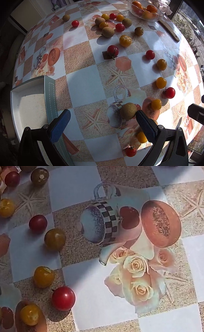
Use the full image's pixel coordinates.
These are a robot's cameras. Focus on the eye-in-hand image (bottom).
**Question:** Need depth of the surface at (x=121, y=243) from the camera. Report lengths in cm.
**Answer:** 17.7 cm

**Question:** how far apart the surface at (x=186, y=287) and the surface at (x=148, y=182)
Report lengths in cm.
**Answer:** 12.2 cm

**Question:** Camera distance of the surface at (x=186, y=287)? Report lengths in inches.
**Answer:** 6.2 in

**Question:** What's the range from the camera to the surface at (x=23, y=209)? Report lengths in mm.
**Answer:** 207 mm

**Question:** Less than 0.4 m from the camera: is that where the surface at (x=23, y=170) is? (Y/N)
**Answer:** Y

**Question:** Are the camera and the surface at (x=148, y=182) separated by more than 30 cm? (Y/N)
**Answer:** N

